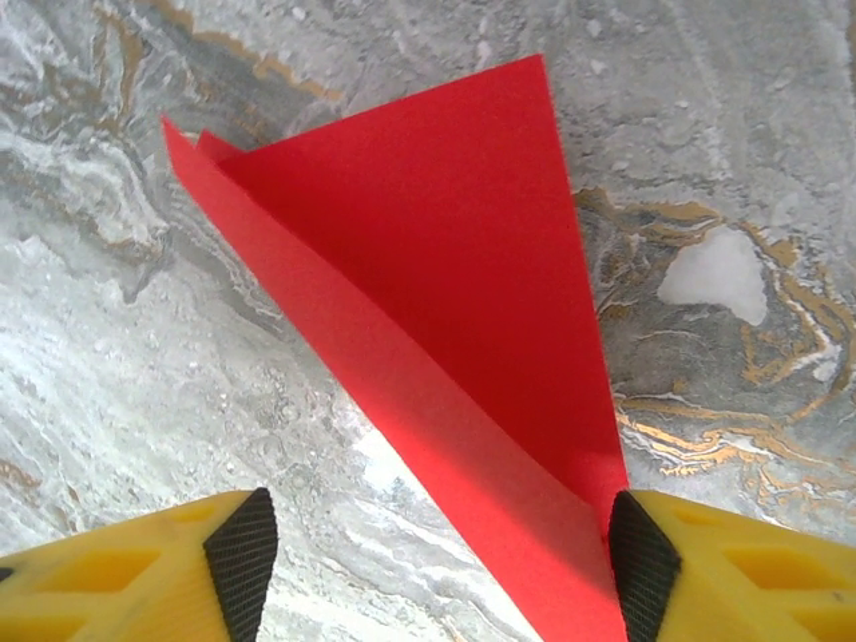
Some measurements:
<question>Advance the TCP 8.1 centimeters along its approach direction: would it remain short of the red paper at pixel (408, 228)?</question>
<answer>No</answer>
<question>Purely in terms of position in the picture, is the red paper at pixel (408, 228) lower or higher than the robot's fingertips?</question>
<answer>Higher</answer>
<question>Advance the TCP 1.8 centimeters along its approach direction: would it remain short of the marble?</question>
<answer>Yes</answer>
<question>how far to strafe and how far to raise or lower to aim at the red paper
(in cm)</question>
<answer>Left by 0.7 centimeters, up by 4.3 centimeters</answer>
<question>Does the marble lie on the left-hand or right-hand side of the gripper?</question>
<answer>Left</answer>
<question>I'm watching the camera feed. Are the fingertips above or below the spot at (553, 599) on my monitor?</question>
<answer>Above</answer>
